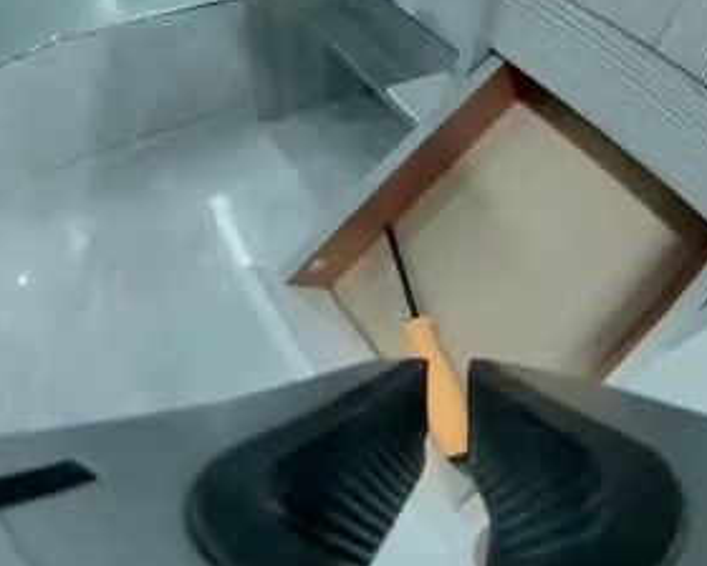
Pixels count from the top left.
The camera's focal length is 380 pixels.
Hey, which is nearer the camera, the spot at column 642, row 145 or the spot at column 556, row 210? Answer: the spot at column 642, row 145
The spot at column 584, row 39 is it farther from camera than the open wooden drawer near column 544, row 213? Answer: no
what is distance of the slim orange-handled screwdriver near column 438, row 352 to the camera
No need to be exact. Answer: approx. 27 centimetres
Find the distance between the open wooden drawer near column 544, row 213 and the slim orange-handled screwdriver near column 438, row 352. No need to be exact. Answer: approx. 12 centimetres
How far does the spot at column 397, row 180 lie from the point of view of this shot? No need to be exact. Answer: approx. 25 centimetres
